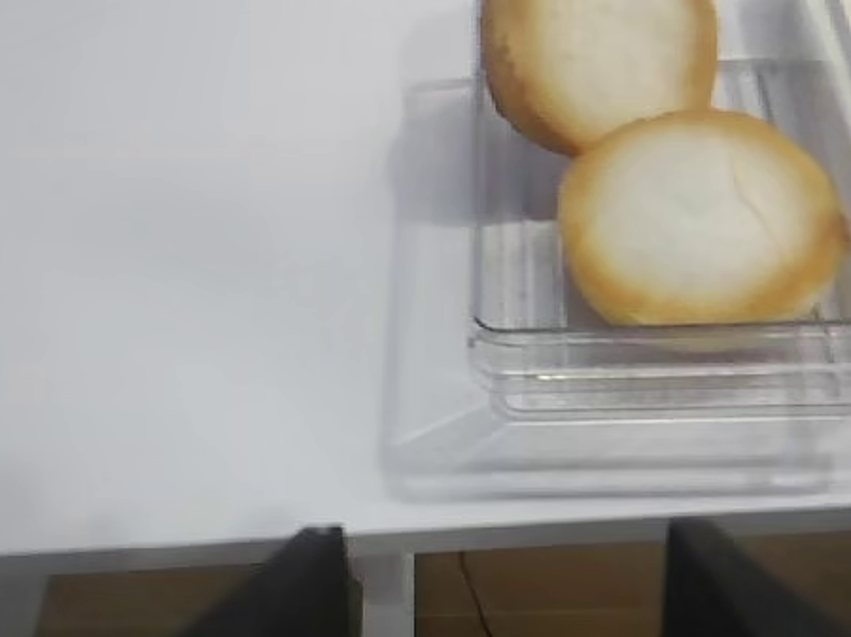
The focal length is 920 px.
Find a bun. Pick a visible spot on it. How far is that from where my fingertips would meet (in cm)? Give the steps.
Where the fingertips would meet: pixel (502, 624), depth: about 12.1 cm
Bun: pixel (700, 218), depth: about 30.7 cm
Forward = object depth - fingertip depth = 30.7 - 12.1 = 18.6 cm
Right of the fingertips: about 6.7 cm
Down from the fingertips: about -9.2 cm
Straight-line distance = sqrt(forward^2 + right^2 + down^2) = sqrt(18.6^2 + 6.7^2 + (-9.2)^2) = 21.8 cm
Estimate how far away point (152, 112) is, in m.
0.41
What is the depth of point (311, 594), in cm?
10.0
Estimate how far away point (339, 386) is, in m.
0.32
